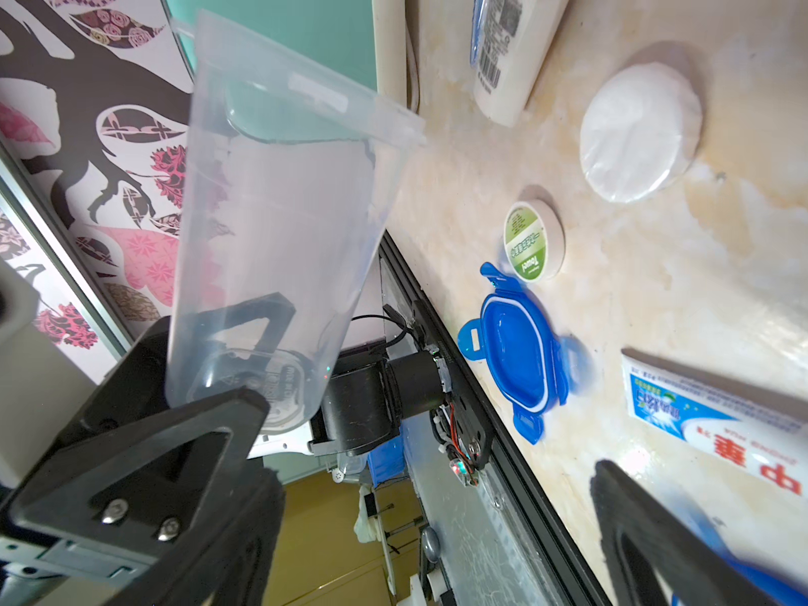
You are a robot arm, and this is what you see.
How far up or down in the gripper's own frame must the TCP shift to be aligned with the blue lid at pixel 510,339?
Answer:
Down: 59 mm.
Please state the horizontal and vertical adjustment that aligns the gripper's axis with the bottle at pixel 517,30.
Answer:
Right: 34 mm, then up: 117 mm.
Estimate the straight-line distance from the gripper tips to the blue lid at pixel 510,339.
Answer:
175 mm.
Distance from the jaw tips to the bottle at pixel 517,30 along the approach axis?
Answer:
120 mm.
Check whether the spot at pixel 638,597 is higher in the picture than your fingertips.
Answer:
No.
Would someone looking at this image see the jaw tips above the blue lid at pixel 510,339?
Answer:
No.
